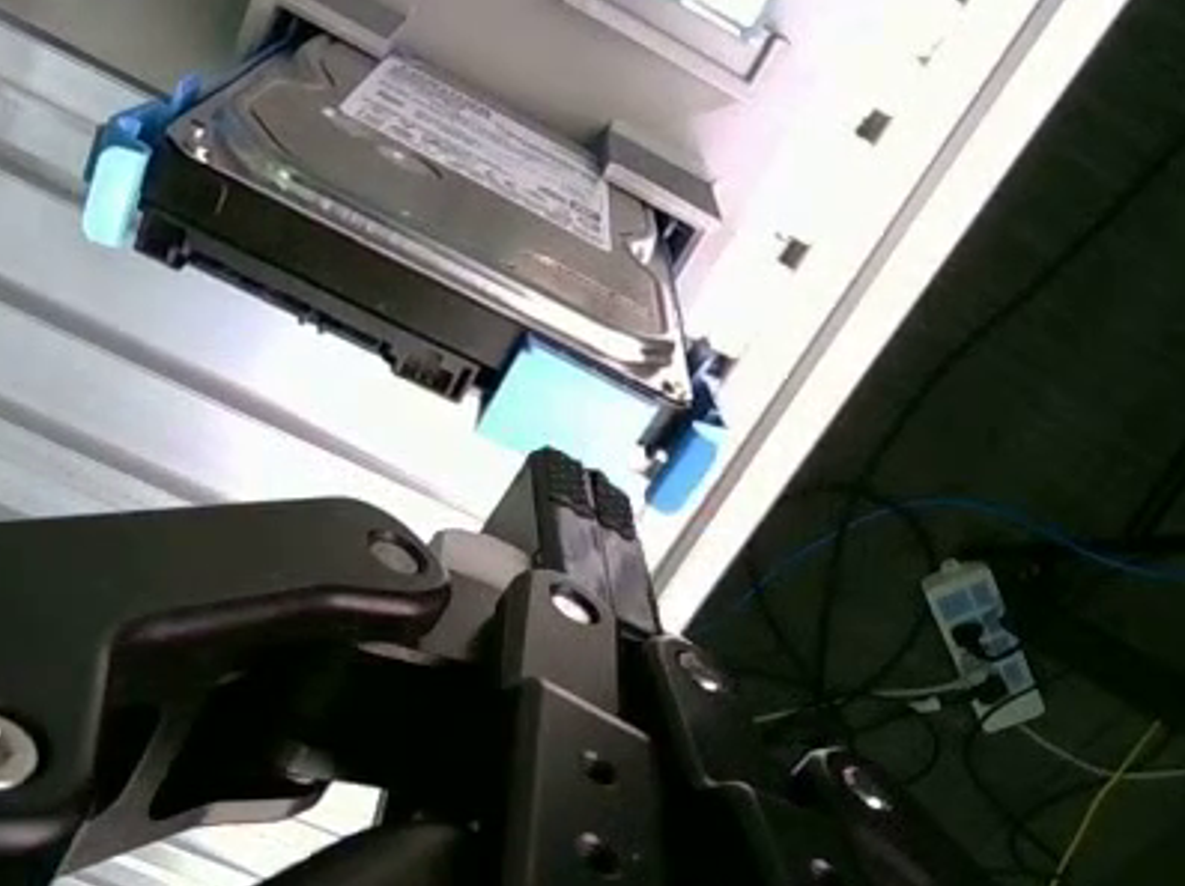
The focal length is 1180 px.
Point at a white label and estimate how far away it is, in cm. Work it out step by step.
Location: (452, 126)
Edges: (363, 80), (606, 207)
Size in pixels = √((606 − 363)² + (207 − 80)²) = 274 px
Actual size ≈ 6.1 cm
Depth = focal length × actual size / size in pixels = 1180 × 6.1 / 274 = 26.3 cm
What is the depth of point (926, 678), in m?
1.41
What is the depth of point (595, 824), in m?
0.09
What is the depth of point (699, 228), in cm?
29.9
